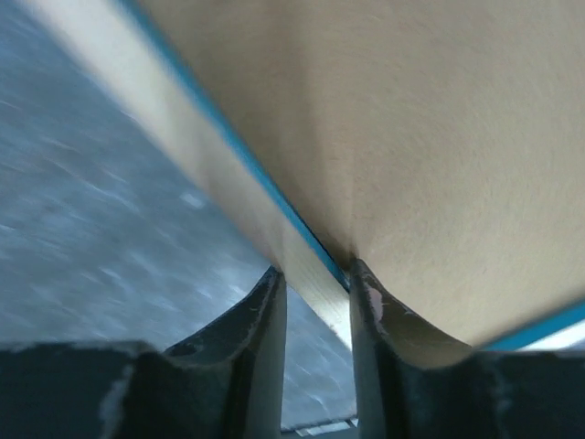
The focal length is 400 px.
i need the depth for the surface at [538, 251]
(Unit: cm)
Approx. 15.3 cm.
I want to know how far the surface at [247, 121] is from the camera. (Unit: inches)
Approx. 4.6 in.
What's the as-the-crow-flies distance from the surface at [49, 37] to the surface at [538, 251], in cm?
Approx. 18.0 cm.
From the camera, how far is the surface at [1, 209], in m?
Approx. 0.133 m.
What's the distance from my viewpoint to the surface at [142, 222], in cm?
Approx. 14.0 cm.
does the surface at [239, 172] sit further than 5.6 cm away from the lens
Yes.
